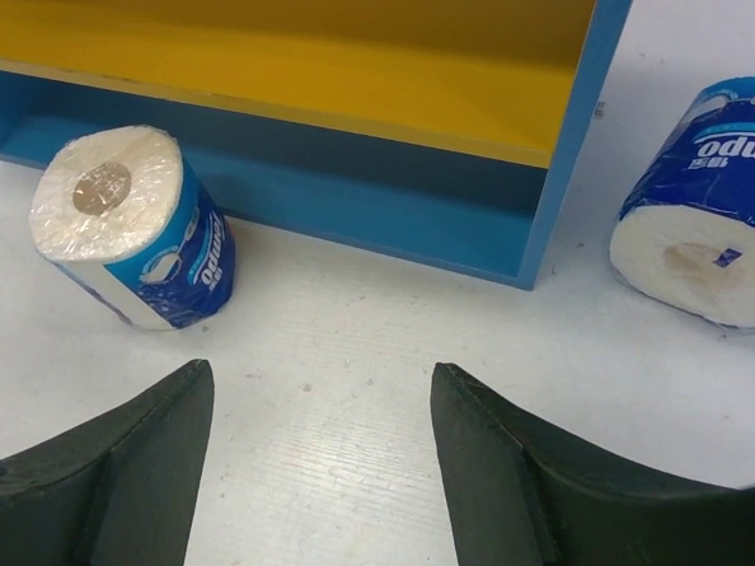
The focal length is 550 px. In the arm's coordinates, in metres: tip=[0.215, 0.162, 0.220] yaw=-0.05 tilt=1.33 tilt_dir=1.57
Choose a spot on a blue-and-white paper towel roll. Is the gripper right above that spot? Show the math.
Blue-and-white paper towel roll: at (745, 202)
Spot straight below the gripper: (388, 485)
Error right in the image ≈ 0.196 m
Error up in the image ≈ 0.120 m
Image right, in the arm's axes = (cos(yaw), sin(yaw)) = (cos(-0.05), sin(-0.05)) = (0.999, -0.050)
Image up, in the arm's axes = (-sin(yaw), cos(yaw)) = (0.050, 0.999)
Move = error right × image right + error up × image up = 0.196 × (0.999, -0.050) + 0.120 × (0.050, 0.999) = (0.202, 0.110) m
Target = tip + move = (0.215, 0.162) + (0.202, 0.110) = (0.417, 0.272) m
Distance to move = √(0.202² + 0.110²) = 0.230 m
Lined up (within 0.02 m)? 0.230 ≥ 0.02, so no
